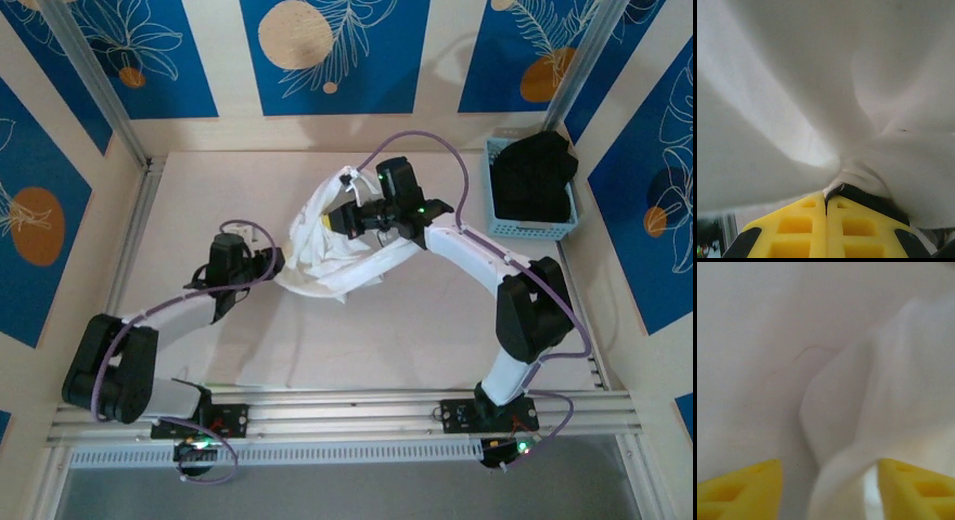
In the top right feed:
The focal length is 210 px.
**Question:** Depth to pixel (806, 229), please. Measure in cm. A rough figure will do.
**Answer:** 7

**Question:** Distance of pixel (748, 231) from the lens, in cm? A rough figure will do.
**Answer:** 6

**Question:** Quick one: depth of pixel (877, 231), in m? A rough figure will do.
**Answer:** 0.06

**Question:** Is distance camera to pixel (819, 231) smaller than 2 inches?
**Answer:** no

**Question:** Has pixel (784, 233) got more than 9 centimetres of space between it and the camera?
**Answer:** no

